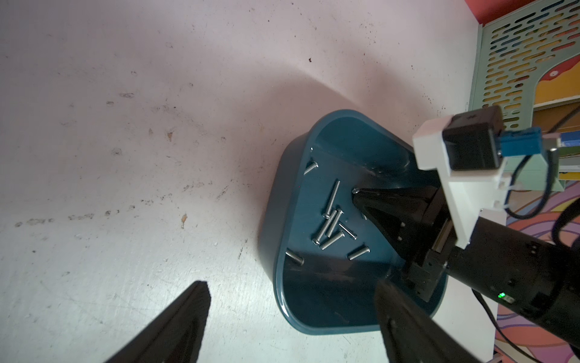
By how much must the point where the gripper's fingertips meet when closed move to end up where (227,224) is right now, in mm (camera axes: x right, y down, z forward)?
(-56, -12, 85)

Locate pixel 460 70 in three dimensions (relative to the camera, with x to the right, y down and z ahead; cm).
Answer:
(33.5, -19.9, 39.7)

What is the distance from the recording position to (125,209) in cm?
14.4

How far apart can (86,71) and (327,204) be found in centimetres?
22.4

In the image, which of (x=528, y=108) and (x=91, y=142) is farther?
(x=528, y=108)

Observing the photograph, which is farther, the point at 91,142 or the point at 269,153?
the point at 269,153

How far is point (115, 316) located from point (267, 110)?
0.627 ft

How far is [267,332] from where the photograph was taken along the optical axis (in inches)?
7.95

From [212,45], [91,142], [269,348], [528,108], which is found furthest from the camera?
[528,108]

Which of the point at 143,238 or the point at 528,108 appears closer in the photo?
the point at 143,238

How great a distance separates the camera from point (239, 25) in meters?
0.182

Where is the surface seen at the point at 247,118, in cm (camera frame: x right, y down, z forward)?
(-4.0, -5.2, 18.7)

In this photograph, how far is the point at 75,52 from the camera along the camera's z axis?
0.130 m

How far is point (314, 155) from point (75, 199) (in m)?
0.192

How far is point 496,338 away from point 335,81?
776mm

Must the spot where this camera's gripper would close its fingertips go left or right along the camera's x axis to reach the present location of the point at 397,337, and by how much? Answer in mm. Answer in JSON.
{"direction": "right", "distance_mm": 42}

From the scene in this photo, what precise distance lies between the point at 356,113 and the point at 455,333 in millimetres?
509

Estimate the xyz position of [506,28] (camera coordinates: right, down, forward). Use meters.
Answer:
(0.429, -0.279, 0.400)

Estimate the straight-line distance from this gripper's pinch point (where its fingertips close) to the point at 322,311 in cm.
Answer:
10.1

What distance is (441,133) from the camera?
14.8 centimetres

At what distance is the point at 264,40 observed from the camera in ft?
0.636

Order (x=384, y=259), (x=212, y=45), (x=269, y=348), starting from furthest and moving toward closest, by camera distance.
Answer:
1. (x=384, y=259)
2. (x=269, y=348)
3. (x=212, y=45)

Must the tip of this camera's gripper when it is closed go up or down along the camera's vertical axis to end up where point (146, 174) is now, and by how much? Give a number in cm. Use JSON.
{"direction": "up", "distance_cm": 5.3}

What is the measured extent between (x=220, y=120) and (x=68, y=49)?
9.8 centimetres

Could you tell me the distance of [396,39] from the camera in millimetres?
295

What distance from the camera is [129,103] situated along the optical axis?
0.472 ft

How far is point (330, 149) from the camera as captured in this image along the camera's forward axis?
228 mm
